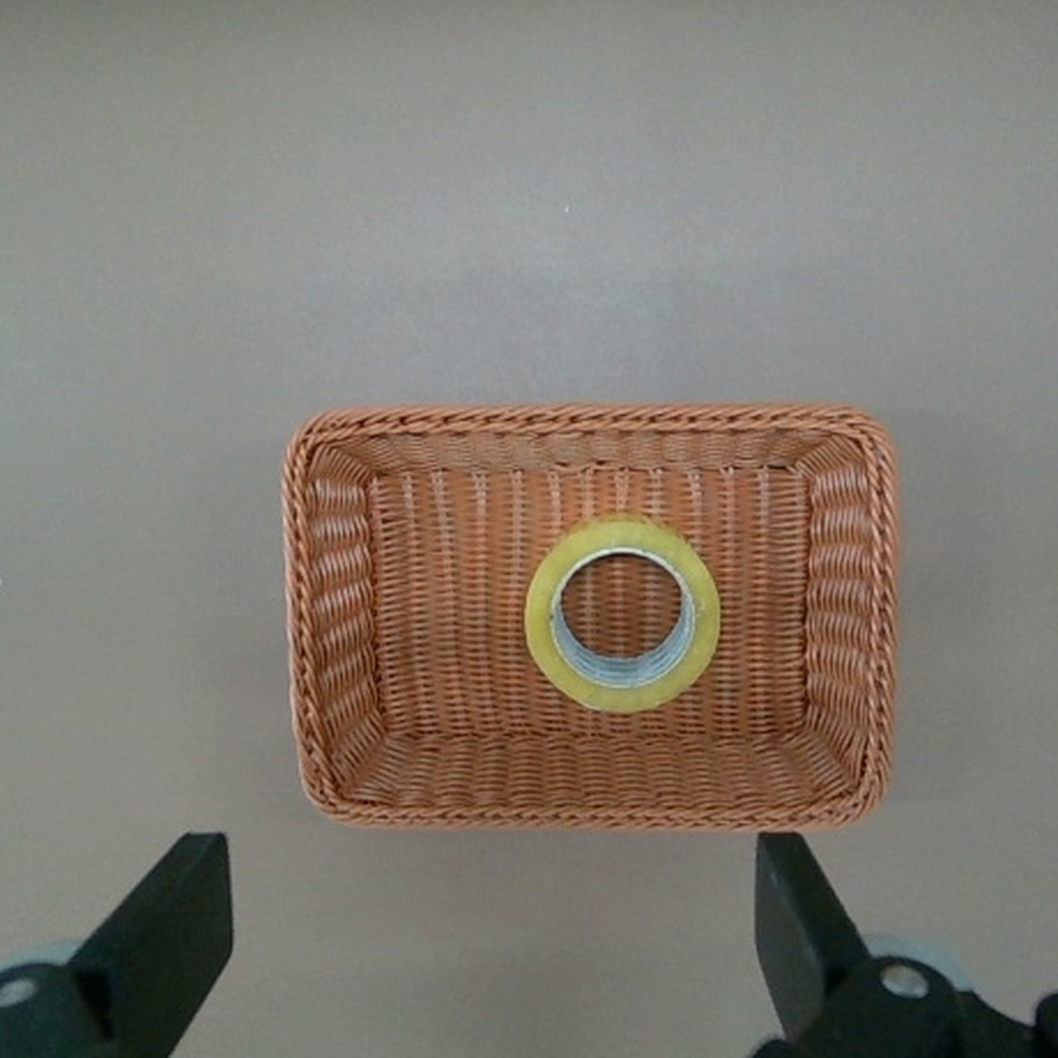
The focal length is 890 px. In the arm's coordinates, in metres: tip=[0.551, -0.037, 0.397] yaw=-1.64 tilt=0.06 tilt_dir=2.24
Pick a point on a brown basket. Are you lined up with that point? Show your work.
Brown basket: at (424, 516)
Going straight down, the gripper lands at: (562, 546)
Offset right in the picture ≈ -0.087 m
Offset up in the picture ≈ 0.012 m
Picture right, in the arm's axes = (cos(yaw), sin(yaw)) = (cos(-1.64), sin(-1.64)) = (-0.069, -0.998)
Picture up, in the arm's axes = (-sin(yaw), cos(yaw)) = (0.998, -0.069)
Move = offset right × picture right + offset up × picture up = -0.087 × (-0.069, -0.998) + 0.012 × (0.998, -0.069) = (0.018, 0.086) m
Target = tip + move = (0.551, -0.037) + (0.018, 0.086) = (0.569, 0.049) m
Distance to move = √(0.018² + 0.086²) = 0.088 m
Lined up (within 0.02 m)? 0.088 ≥ 0.02, so no
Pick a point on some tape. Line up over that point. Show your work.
Tape: at (619, 684)
Going straight down, the gripper lands at: (562, 546)
Offset right in the picture ≈ 0.032 m
Offset up in the picture ≈ -0.081 m
Picture right, in the arm's axes = (cos(yaw), sin(yaw)) = (cos(-1.64), sin(-1.64)) = (-0.069, -0.998)
Picture up, in the arm's axes = (-sin(yaw), cos(yaw)) = (0.998, -0.069)
Move = offset right × picture right + offset up × picture up = 0.032 × (-0.069, -0.998) + (-0.081) × (0.998, -0.069) = (-0.083, -0.026) m
Target = tip + move = (0.551, -0.037) + (-0.083, -0.026) = (0.468, -0.063) m
Distance to move = √((-0.083)² + (-0.026)²) = 0.087 m
Lined up already (within 0.02 m)? 0.087 ≥ 0.02, so no
